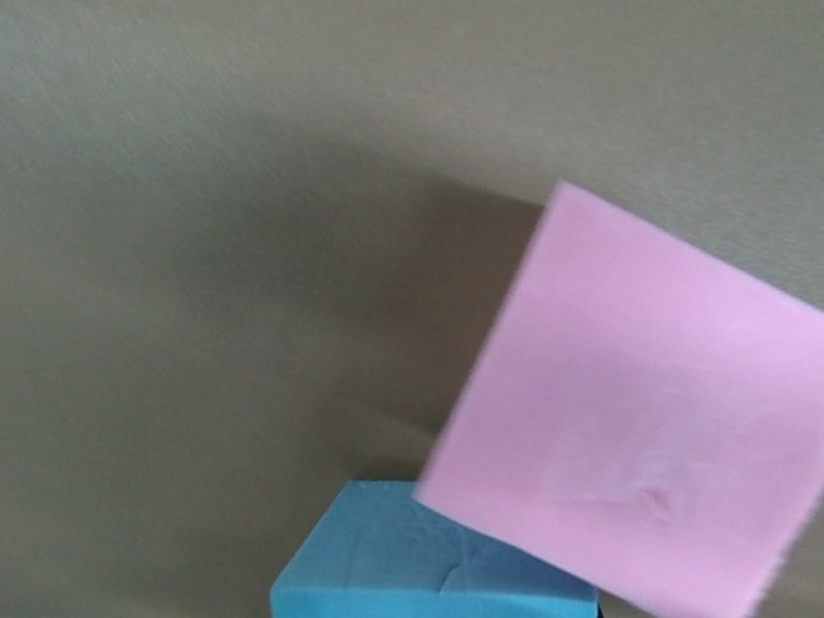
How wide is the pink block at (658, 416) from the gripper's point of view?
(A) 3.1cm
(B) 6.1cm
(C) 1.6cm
B

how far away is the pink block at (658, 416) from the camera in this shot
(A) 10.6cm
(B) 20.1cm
A

